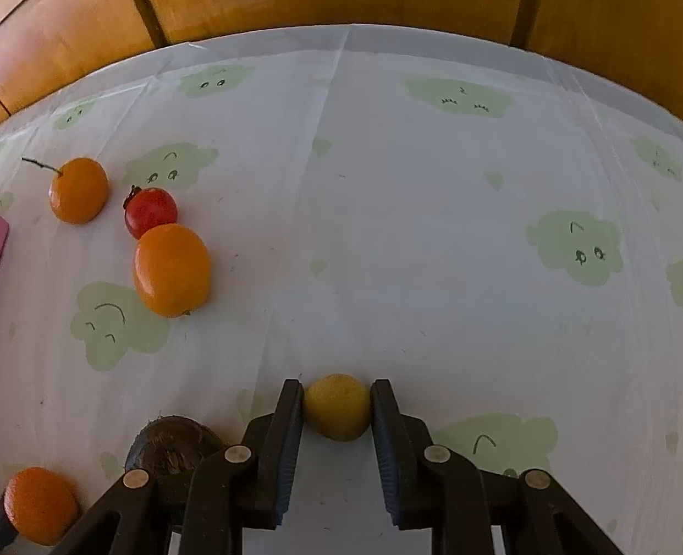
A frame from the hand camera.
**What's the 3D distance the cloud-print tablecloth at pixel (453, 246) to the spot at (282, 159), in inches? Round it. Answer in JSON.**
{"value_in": 4}

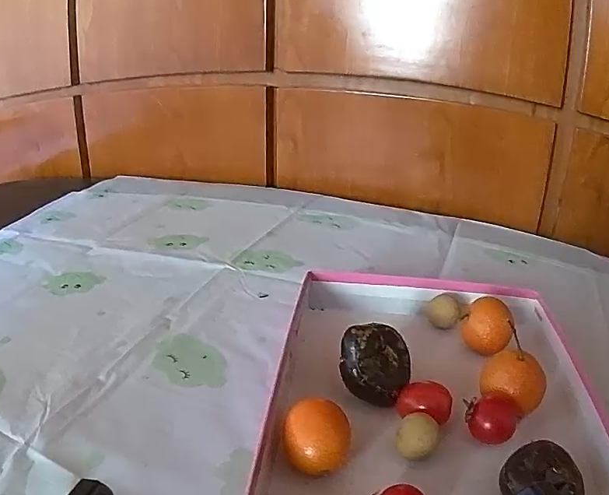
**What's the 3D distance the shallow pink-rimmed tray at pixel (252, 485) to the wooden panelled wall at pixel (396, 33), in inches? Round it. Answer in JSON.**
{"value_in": 21}

